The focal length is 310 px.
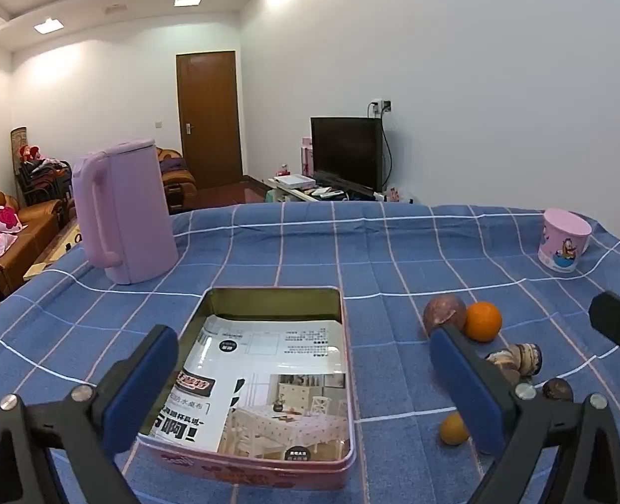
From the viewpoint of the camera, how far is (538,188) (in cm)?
96.3

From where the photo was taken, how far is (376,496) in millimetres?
155

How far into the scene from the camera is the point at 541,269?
0.41 meters

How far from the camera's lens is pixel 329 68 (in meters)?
2.04

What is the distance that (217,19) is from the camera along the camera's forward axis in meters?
3.35

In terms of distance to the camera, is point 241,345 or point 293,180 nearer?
point 241,345

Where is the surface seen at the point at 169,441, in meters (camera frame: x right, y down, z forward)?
(-0.109, 0.150, 0.186)

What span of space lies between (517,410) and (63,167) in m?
4.45

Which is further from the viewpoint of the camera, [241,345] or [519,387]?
[241,345]

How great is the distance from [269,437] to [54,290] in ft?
1.31

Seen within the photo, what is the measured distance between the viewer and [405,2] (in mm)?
1209

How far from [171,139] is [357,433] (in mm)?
4403

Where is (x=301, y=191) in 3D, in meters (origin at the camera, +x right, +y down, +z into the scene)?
(-0.060, -0.427, 2.144)

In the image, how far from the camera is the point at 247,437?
205 mm

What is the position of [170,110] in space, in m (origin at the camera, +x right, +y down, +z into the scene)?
(-1.947, -1.955, 3.589)

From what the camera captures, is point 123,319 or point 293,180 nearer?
point 123,319

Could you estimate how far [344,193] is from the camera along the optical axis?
1.97 metres

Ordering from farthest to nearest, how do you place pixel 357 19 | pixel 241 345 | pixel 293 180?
pixel 293 180, pixel 357 19, pixel 241 345

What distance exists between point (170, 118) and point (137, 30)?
4.909 feet

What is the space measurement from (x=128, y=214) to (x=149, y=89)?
13.523 ft

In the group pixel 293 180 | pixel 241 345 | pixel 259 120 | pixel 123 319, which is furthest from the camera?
pixel 259 120

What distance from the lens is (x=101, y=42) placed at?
8.771 feet

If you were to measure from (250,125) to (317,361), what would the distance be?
13.620 feet
